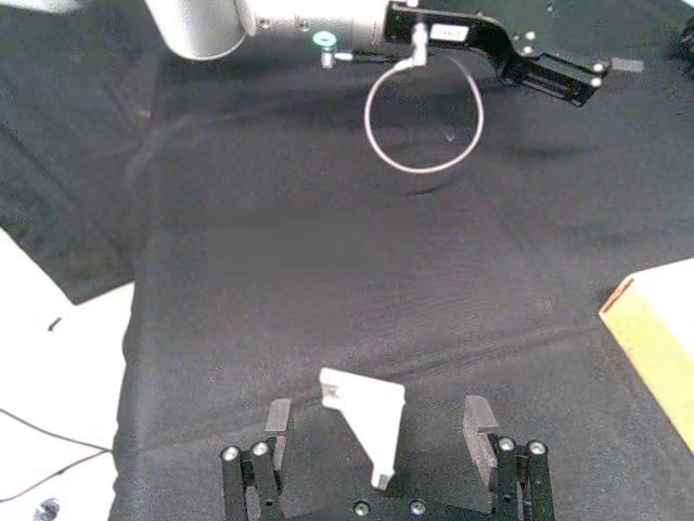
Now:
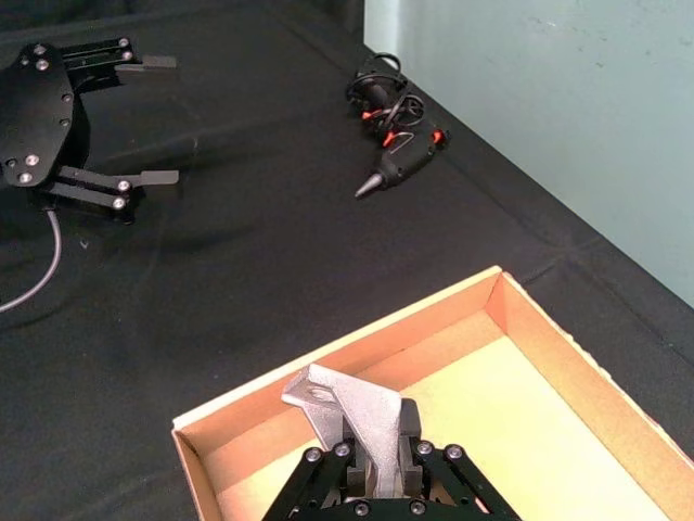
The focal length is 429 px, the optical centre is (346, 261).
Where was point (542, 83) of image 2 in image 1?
out of view
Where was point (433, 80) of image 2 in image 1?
hidden
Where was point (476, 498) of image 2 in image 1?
on the gripper
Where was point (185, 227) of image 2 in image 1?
[532, 137]
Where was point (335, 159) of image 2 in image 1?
[662, 96]
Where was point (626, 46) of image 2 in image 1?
out of view
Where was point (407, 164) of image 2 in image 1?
out of view
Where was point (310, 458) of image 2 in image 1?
on the gripper
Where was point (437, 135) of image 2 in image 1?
out of view
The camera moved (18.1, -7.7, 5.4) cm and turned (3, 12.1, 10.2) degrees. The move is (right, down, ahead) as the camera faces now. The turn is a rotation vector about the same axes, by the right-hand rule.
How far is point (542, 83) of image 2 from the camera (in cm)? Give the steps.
In image 1: out of view, so can't triangulate
Estimated depth: about 65.0 cm
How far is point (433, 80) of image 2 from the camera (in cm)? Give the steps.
In image 1: hidden, so can't triangulate
Estimated depth: about 87.6 cm
